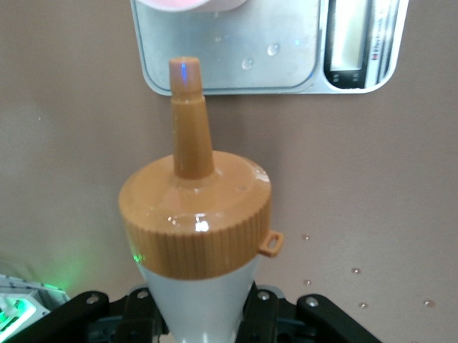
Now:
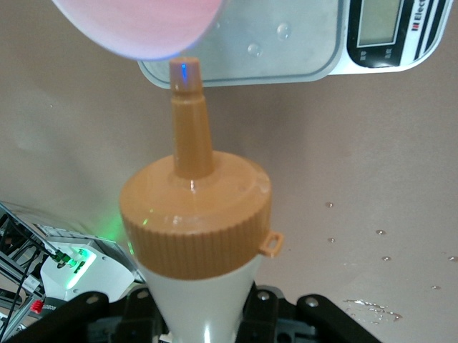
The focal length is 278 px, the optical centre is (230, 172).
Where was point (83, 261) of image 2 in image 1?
[16, 317]
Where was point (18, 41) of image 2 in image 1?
[27, 53]
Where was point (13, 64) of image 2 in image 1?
[13, 75]
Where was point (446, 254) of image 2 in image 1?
[420, 296]
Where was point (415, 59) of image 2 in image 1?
[376, 83]
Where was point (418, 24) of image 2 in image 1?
[376, 55]
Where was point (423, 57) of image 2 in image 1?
[382, 81]
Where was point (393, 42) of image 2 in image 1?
[359, 68]
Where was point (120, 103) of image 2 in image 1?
[111, 120]
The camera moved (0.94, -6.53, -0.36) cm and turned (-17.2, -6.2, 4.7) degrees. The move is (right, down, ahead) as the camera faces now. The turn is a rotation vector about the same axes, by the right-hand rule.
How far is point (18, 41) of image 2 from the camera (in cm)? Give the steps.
Same point in image 1: (27, 53)
Lens distortion: small
Without the rotation = (27, 53) rotated by (17.2, 6.2, -4.7) degrees = (25, -29)
Shift in y = -29 - 41 = -70 px
Pixels from centre = -29 - 172 = -201 px
Depth = (focal length * move down - pixels from centre * move ahead) / shift = (278 * (-6.53) - (-201) * (-0.36)) / (-70) = (-1815.34 - 72.36) / (-70) = -1887.7 / (-70) = 27.0 cm
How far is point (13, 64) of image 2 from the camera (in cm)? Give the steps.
Same point in image 1: (13, 75)
Lens distortion: small
Without the rotation = (13, 75) rotated by (17.2, 6.2, -4.7) degrees = (19, 0)
Shift in y = 0 - 64 = -64 px
Pixels from centre = 0 - 172 = -172 px
Depth = (focal length * move down - pixels from centre * move ahead) / shift = (278 * (-6.53) - (-172) * (-0.36)) / (-64) = (-1815.34 - 61.92) / (-64) = -1877.26 / (-64) = 29.3 cm
